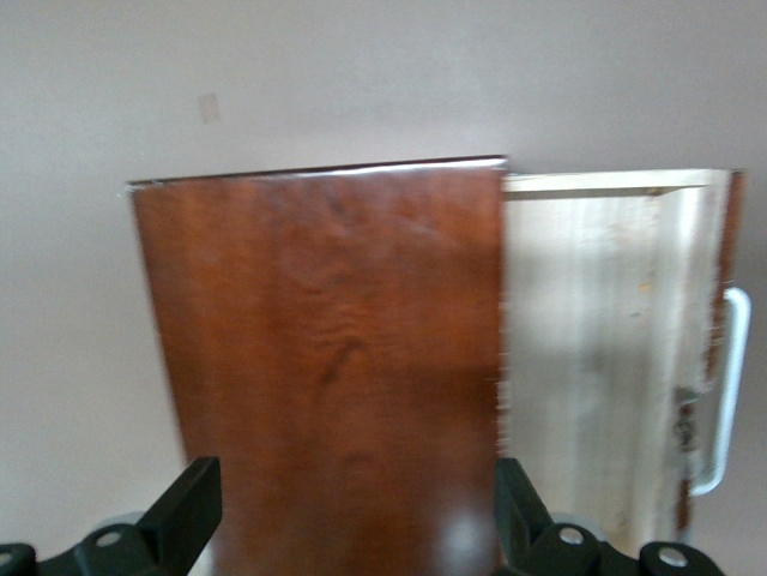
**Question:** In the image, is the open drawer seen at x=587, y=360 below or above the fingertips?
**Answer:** above

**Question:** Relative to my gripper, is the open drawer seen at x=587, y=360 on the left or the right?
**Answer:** right

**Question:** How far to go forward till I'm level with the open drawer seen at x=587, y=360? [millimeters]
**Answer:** approx. 200 mm

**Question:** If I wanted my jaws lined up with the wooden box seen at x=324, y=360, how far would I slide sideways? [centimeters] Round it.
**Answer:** left by 3 cm

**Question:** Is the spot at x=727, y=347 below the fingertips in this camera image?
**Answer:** no

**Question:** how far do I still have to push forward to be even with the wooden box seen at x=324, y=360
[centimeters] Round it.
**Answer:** approx. 16 cm

